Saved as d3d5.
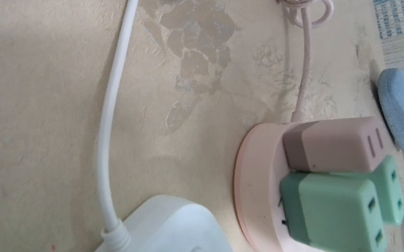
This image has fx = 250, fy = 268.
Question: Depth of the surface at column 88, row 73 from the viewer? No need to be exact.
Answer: around 12 cm

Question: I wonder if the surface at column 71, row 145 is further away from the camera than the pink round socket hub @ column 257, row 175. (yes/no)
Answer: no

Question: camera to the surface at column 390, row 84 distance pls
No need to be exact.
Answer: around 47 cm

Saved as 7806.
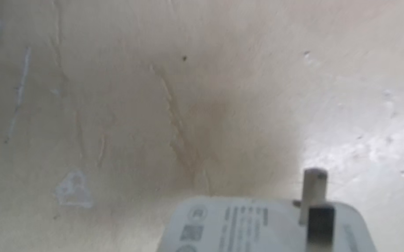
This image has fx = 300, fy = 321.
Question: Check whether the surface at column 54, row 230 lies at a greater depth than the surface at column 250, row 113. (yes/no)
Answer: yes

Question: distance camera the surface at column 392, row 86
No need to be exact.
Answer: around 12 cm

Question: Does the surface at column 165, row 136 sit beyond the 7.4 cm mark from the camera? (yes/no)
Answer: yes

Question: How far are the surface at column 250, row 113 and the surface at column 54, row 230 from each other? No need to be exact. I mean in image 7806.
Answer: around 10 cm

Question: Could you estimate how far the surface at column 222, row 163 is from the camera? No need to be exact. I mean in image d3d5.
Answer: around 20 cm

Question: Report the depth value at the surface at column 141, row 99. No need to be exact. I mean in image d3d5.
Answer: around 15 cm

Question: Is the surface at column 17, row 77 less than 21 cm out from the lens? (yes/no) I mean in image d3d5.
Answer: yes

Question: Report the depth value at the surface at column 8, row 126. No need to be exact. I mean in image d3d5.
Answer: around 10 cm

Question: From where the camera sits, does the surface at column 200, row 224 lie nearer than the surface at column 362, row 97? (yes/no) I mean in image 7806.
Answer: yes

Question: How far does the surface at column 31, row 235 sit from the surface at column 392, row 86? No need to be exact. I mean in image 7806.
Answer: around 17 cm

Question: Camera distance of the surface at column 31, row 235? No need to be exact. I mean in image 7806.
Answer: around 16 cm

